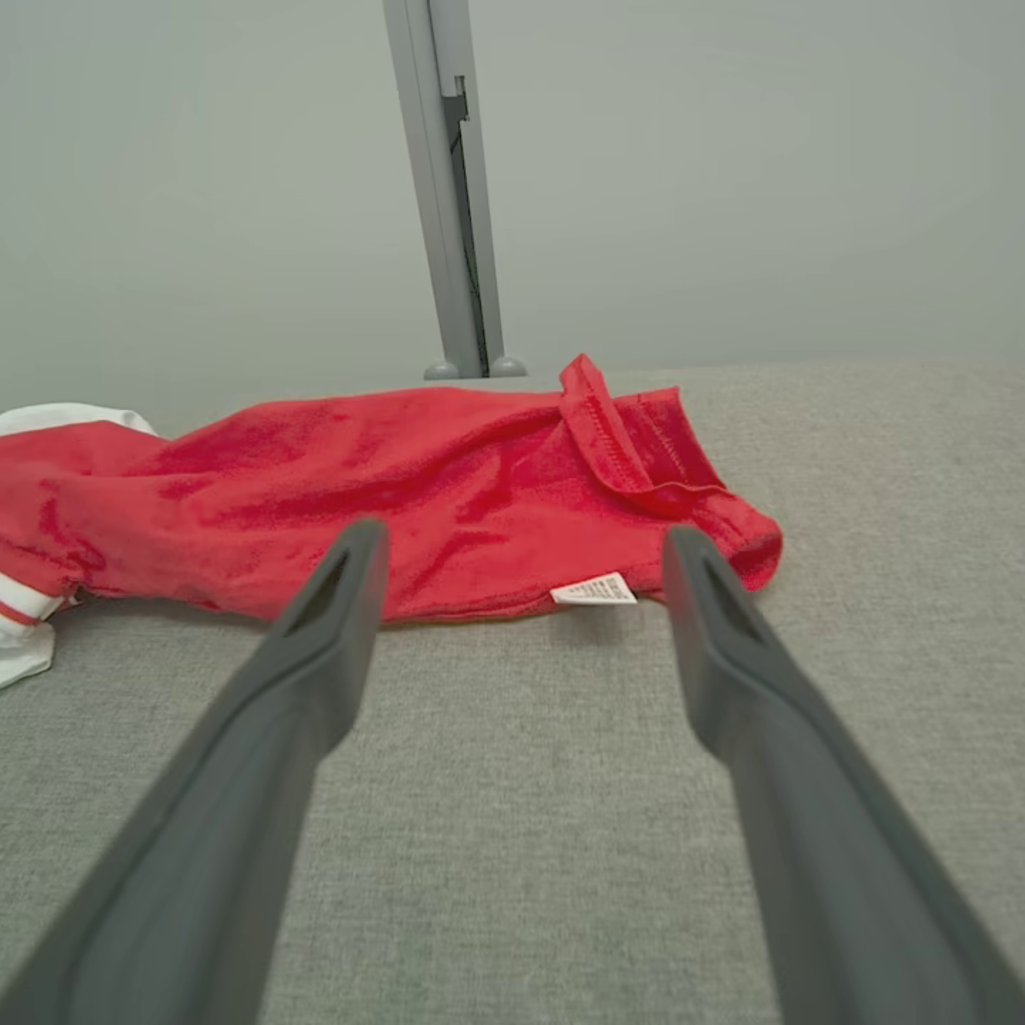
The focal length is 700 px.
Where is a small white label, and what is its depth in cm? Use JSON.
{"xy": [595, 592], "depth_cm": 23.7}
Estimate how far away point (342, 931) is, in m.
0.176
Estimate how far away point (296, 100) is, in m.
0.593
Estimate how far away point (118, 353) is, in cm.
75.4
